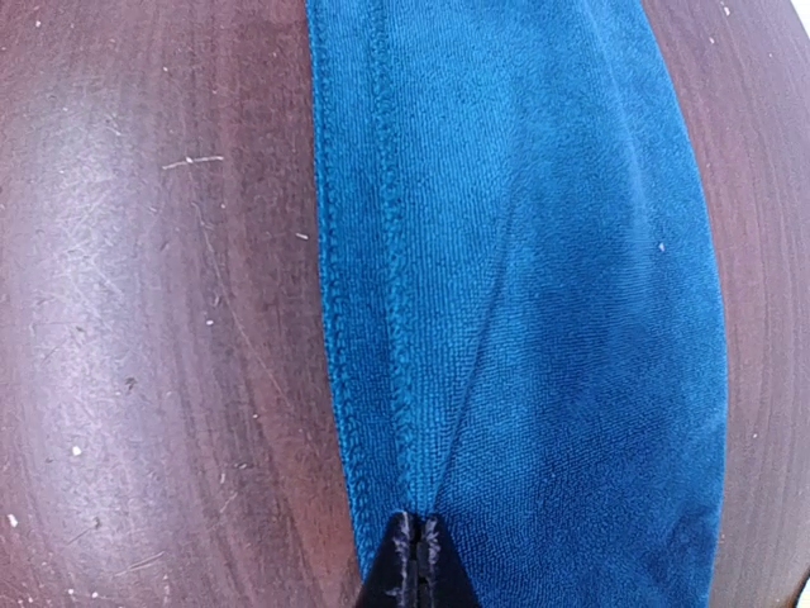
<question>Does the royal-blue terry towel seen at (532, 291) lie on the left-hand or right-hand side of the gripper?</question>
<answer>To bring the tool in line with the royal-blue terry towel seen at (532, 291), nudge it right.</answer>
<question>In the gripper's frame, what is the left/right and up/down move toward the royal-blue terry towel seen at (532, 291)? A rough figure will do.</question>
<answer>Aligning the claw with the royal-blue terry towel seen at (532, 291) in the tool frame takes 3 cm right and 4 cm up.</answer>
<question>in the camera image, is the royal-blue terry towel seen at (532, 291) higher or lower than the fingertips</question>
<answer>In the camera image, the royal-blue terry towel seen at (532, 291) appears higher than the fingertips.</answer>
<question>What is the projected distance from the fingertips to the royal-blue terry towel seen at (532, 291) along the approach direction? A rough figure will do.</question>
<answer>The along-axis distance from the fingertips to the royal-blue terry towel seen at (532, 291) works out to 5 cm.</answer>
